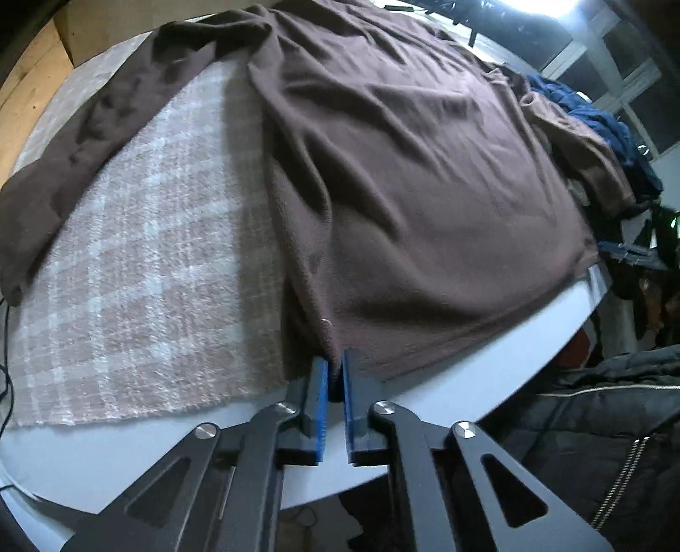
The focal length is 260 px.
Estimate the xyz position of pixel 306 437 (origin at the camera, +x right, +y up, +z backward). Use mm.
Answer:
(-9, -44, -66)

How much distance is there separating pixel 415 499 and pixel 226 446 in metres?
0.049

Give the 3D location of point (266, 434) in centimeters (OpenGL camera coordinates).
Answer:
(-1.9, -4.0, -6.1)

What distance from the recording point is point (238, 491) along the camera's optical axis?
0.132 ft

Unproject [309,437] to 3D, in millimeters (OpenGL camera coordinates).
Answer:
(-8, -44, -66)

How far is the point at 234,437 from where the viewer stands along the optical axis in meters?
0.060

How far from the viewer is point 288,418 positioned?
6.9cm

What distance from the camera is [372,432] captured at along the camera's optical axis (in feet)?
0.226

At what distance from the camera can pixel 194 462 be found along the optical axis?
47 millimetres

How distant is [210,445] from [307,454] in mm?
27

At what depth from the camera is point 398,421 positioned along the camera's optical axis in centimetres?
6.8

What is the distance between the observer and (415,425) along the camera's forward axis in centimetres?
6.6

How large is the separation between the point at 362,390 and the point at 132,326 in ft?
0.458

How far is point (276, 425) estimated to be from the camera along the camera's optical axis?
0.214 feet

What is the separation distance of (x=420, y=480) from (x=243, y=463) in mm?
42

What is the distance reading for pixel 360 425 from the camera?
2.79 inches

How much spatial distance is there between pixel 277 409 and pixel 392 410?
0.035 m
